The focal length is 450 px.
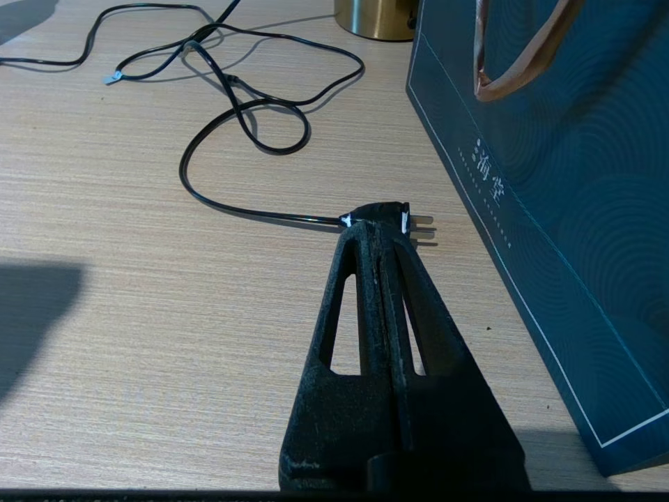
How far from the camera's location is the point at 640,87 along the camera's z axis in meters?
0.15

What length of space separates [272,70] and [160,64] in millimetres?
107

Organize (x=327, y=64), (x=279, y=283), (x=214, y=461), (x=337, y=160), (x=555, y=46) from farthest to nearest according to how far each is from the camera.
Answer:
1. (x=327, y=64)
2. (x=337, y=160)
3. (x=279, y=283)
4. (x=214, y=461)
5. (x=555, y=46)

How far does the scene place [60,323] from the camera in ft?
0.81

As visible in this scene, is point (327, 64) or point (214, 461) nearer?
point (214, 461)

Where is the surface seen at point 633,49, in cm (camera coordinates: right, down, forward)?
(10.5, -7.1, 15.6)

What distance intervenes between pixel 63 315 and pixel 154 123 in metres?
0.18

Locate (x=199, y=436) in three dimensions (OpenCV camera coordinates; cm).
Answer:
(-6.3, 8.7, 20.8)

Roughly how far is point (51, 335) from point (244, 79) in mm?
266

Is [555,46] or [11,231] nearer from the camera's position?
[555,46]

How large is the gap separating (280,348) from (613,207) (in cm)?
16.7

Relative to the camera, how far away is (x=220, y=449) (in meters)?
0.20

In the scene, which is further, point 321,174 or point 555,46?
point 321,174

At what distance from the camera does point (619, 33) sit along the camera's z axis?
0.16 metres

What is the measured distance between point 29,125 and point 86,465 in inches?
11.38

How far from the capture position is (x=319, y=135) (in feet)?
1.16

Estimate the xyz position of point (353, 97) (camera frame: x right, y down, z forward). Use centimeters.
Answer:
(1.6, -13.1, 38.4)

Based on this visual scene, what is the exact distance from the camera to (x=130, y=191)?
31.3 cm

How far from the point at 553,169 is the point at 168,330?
212 millimetres

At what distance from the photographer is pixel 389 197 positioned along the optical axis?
311mm

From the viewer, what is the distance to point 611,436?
19.1cm

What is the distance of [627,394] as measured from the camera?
179 mm

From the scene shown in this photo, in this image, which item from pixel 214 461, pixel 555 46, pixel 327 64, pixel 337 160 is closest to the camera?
pixel 555 46
